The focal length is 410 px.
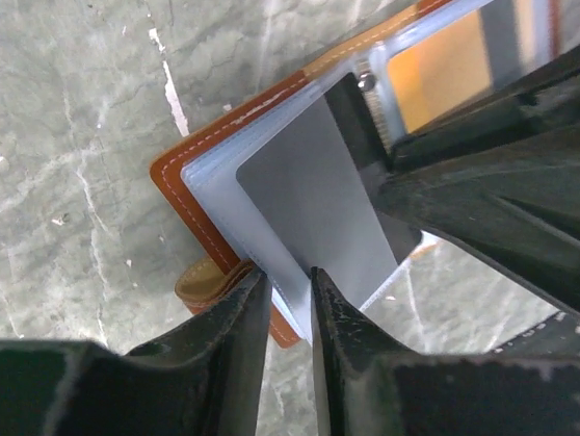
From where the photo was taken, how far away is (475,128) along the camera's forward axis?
0.13 m

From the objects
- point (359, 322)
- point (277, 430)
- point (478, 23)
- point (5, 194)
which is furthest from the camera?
point (277, 430)

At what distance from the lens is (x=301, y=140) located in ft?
0.43

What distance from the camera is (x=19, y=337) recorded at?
135 mm

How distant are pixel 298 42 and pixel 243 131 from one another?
0.03 metres

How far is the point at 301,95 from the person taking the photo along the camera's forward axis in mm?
130

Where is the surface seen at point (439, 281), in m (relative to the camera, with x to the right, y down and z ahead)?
(0.078, 0.033, 0.210)

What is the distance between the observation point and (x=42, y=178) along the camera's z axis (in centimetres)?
11.7

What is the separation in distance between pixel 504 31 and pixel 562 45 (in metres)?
0.05

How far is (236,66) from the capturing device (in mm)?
125

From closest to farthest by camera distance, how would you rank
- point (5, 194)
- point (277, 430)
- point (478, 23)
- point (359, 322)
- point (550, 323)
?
point (359, 322) < point (5, 194) < point (478, 23) < point (277, 430) < point (550, 323)

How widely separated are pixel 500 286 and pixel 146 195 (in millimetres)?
207

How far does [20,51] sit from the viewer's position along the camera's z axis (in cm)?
10.4

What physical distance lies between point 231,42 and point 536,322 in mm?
275

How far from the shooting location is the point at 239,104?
13.0cm

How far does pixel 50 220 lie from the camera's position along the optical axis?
12.3cm

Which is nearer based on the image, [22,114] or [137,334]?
[22,114]

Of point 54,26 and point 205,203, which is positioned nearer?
point 54,26

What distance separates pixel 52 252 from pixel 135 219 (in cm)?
2.6

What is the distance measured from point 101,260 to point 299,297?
71 mm

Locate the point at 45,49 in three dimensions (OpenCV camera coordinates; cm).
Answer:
(-6.2, -4.3, 10.5)

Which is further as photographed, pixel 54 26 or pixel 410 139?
pixel 410 139

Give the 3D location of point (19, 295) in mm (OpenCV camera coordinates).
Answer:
(-85, 24, 129)
